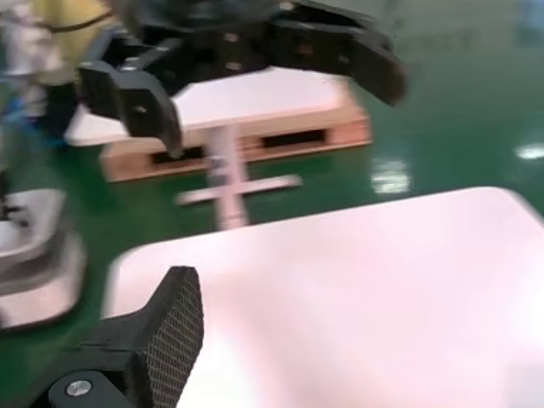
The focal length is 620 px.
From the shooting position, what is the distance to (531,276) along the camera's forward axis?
0.724 m

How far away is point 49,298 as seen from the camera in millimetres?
2211

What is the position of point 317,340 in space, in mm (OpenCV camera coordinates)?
(49, 145, 656)

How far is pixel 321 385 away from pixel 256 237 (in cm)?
28.9

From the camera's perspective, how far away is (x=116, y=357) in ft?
0.366

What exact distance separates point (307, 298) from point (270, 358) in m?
0.107

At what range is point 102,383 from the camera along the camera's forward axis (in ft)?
0.338

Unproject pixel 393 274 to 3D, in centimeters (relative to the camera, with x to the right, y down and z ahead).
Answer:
(15.0, 8.7, 75.0)

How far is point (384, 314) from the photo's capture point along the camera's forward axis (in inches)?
26.83

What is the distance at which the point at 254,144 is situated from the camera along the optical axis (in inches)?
124.42

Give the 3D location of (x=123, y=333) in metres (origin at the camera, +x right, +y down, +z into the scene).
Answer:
(-0.027, 0.024, 0.120)

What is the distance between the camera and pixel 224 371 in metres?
0.625

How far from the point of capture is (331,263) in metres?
0.781

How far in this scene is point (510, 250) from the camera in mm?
778

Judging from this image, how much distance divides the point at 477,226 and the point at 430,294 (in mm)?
181
